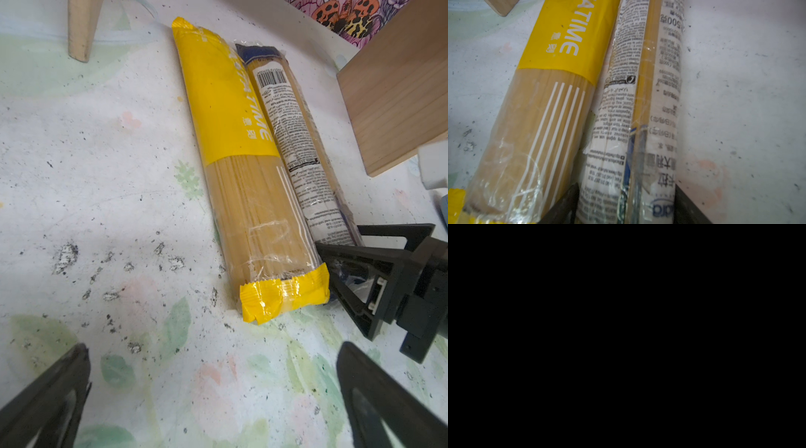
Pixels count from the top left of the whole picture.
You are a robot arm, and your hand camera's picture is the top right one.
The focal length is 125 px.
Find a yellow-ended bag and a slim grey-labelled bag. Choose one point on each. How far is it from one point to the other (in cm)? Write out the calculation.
Yellow-ended bag: at (541, 116), depth ≈ 9.1 cm
Slim grey-labelled bag: at (637, 116), depth ≈ 8.1 cm
Difference across the image ≈ 6.9 cm
Depth difference = 9.1 − 8.1 = 1.0 cm
Distance = √(difference across the image² + depth difference²) = √(6.9² + 1.0²) = 7.0 cm
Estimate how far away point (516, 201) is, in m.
0.076
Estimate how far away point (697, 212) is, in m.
0.065
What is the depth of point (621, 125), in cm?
8.2
